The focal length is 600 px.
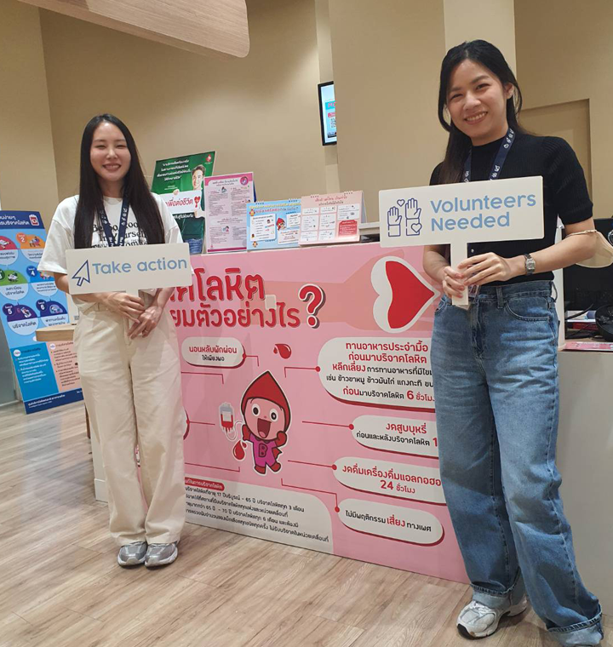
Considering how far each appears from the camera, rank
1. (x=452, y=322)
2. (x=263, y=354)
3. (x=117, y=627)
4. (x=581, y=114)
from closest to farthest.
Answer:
(x=452, y=322) → (x=117, y=627) → (x=263, y=354) → (x=581, y=114)

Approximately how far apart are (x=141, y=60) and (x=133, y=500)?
226 inches

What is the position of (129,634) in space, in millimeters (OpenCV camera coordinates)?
(-544, 959, 1833)

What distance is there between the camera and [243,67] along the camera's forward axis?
5.92 m

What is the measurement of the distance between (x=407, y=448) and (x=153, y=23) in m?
1.82

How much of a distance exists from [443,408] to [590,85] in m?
4.68

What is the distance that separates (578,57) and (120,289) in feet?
16.0

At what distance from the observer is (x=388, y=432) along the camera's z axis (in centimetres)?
208

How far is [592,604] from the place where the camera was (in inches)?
59.9

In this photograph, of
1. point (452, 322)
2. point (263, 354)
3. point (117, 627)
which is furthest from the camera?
point (263, 354)

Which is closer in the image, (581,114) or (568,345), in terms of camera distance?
(568,345)

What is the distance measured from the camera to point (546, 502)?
146 centimetres

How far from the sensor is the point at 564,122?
536 centimetres

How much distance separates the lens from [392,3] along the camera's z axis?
3.68 meters

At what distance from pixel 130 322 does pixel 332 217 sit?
84cm

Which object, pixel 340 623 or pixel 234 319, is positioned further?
pixel 234 319

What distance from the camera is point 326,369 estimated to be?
2.21 metres

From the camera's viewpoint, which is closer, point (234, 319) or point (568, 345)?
point (568, 345)

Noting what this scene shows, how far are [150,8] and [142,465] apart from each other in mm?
1720

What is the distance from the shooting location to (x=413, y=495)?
206cm

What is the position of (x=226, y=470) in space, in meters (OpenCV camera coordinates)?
(-0.34, 0.62, 2.53)

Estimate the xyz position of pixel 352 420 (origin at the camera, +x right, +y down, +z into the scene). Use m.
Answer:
(0.17, 0.35, 2.16)

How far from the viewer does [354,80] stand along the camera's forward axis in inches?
154
